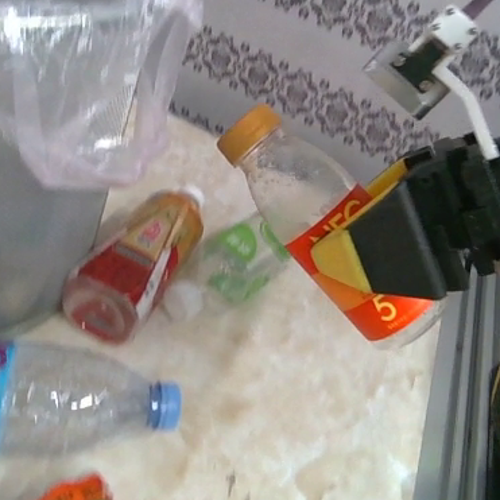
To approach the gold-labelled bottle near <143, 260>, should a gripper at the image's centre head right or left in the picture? Left
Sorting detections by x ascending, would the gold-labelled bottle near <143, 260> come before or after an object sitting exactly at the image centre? Before
